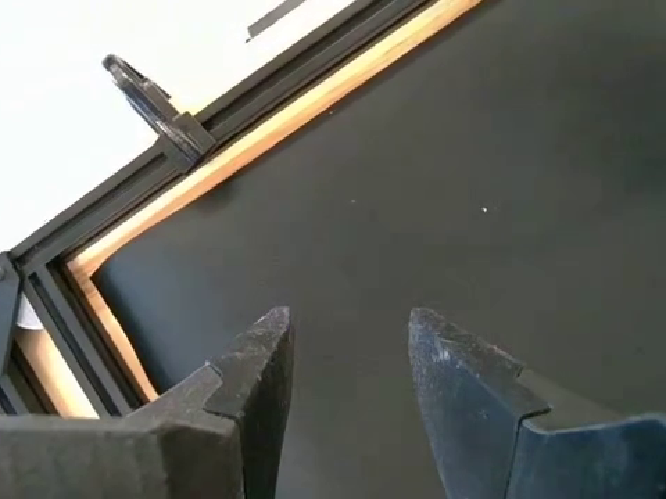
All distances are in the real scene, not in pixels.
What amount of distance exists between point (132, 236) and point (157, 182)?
3.8cm

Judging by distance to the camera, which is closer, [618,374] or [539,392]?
[539,392]

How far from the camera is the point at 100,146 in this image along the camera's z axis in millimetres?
259

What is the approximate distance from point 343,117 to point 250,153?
0.06 m

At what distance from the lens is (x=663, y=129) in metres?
0.25

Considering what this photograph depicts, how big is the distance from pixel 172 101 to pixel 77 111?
0.208ft

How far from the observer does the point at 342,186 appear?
25.8 cm

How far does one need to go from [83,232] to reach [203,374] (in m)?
0.23

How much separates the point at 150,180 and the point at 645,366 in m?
0.29

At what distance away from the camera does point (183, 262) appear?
262 mm

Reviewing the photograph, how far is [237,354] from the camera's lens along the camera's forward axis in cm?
7.7

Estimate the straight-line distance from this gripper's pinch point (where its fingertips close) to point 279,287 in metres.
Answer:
0.15

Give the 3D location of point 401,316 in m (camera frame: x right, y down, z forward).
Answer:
(0.038, 0.038, 0.253)

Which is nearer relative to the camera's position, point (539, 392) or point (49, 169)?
point (539, 392)

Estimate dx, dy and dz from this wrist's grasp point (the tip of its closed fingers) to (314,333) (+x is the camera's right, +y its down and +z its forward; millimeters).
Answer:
(-17, 28, 146)

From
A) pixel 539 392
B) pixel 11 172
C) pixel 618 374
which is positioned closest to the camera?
pixel 539 392

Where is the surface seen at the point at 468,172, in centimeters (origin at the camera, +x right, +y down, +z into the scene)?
(7.5, -4.3, 25.3)

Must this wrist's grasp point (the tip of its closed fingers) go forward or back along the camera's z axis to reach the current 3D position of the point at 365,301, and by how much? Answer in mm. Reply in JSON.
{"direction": "forward", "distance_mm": 145}

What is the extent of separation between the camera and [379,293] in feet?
0.83

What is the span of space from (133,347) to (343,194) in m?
0.15

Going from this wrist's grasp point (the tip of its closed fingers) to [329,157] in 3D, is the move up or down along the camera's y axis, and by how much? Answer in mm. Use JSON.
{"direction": "up", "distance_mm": 73}

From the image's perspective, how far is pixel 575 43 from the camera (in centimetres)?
25.1

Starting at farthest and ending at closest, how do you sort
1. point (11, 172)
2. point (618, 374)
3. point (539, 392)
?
point (11, 172)
point (618, 374)
point (539, 392)

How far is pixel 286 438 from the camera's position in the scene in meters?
0.26

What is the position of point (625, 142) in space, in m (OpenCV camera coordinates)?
(0.158, -0.058, 0.248)

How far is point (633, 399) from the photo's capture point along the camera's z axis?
24.3 centimetres

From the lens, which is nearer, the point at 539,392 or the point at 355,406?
the point at 539,392
